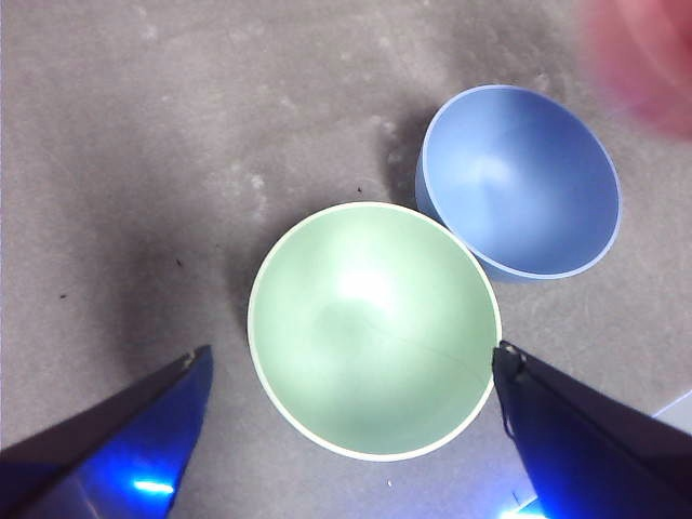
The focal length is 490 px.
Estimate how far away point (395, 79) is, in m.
0.442
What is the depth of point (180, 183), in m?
0.368
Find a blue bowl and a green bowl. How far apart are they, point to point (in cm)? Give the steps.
Blue bowl: pixel (522, 181), depth ≈ 40.5 cm
Green bowl: pixel (374, 331), depth ≈ 35.4 cm
Gap across the image ≈ 17.0 cm
Depth gap = 40.5 - 35.4 = 5.1 cm
Total distance = √(gap across the image² + depth gap²) = √(17.0² + 5.1²) = 17.7 cm
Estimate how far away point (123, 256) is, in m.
0.341
